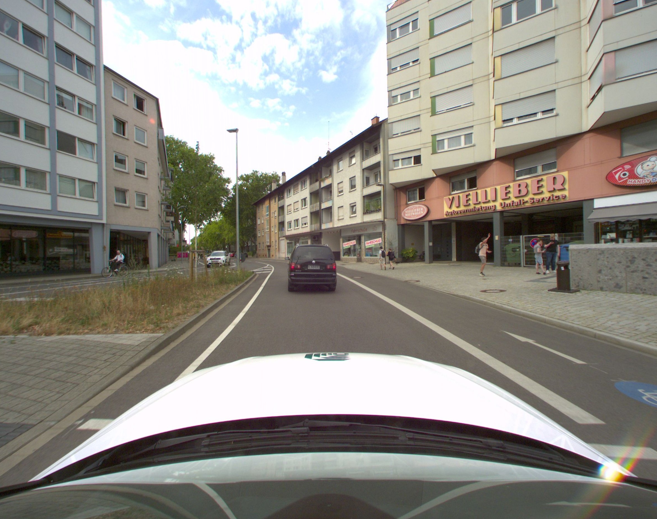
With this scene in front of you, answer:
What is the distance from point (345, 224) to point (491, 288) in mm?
19321

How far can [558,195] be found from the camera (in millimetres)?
14636

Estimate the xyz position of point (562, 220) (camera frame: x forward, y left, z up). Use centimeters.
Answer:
(2162, -1850, 304)

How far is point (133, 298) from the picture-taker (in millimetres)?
6170

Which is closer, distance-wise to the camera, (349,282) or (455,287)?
(455,287)

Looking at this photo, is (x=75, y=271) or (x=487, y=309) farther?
(x=75, y=271)

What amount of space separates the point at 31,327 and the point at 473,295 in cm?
1095

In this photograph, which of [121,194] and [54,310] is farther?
[121,194]

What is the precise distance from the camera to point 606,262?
321 inches

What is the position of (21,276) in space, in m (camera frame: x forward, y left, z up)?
(15.59, 18.18, -0.96)

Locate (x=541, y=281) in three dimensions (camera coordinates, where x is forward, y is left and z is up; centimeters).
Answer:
(1095, -846, -85)

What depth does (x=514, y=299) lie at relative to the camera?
7.90m

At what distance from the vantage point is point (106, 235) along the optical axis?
2015cm

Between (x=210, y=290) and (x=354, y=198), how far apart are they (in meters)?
22.8

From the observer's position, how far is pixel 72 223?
18218 mm

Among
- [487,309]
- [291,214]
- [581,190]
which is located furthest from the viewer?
[291,214]

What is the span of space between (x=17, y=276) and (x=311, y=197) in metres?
29.4

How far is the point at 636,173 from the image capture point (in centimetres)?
1211

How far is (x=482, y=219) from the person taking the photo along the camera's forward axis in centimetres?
2263

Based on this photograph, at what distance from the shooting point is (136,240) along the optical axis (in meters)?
34.1

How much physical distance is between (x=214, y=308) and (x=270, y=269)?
13.1 m

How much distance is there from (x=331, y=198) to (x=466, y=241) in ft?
52.5

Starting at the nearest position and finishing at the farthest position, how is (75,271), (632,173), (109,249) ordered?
(632,173) → (75,271) → (109,249)
